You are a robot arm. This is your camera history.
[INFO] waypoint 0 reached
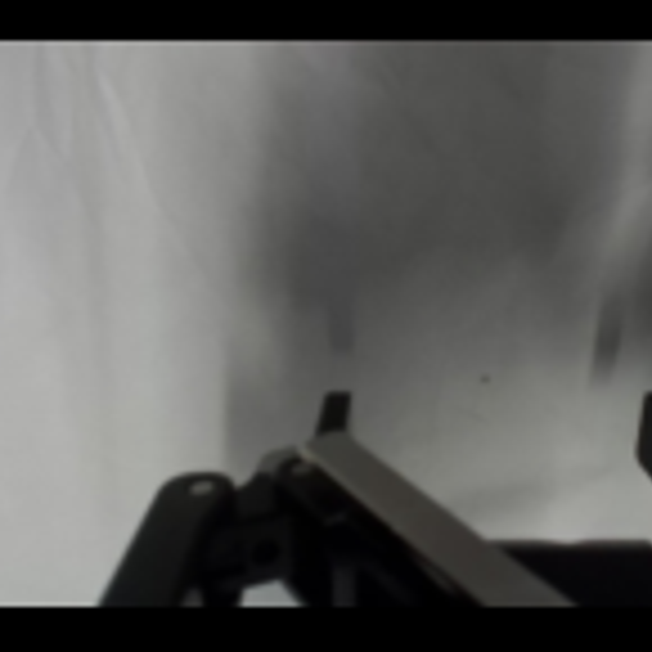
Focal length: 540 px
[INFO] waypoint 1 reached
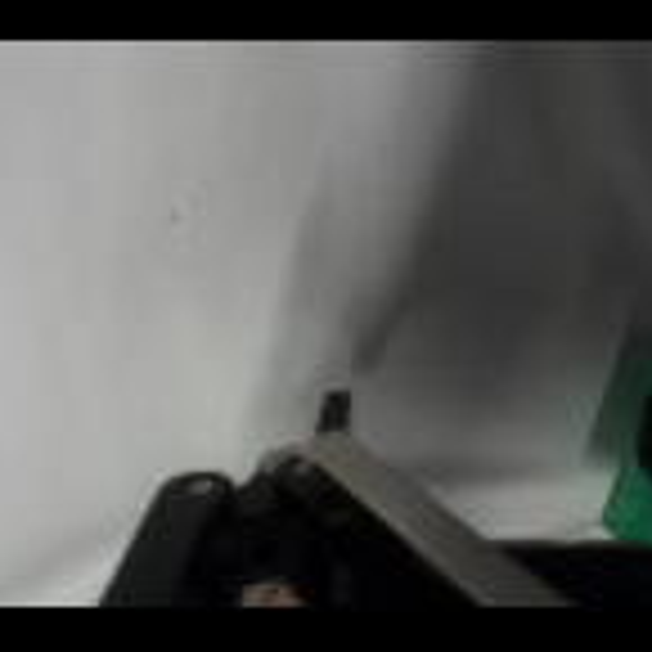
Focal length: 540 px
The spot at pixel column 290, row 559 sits 102 millimetres from the camera.
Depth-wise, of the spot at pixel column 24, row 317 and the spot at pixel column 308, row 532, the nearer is the spot at pixel column 308, row 532.
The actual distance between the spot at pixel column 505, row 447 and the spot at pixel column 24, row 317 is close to 166 millimetres.
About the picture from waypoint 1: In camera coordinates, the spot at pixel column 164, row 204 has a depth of 174 millimetres.
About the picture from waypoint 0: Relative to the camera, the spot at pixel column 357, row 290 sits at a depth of 180 millimetres.
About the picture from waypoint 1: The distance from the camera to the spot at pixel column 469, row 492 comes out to 185 millimetres.
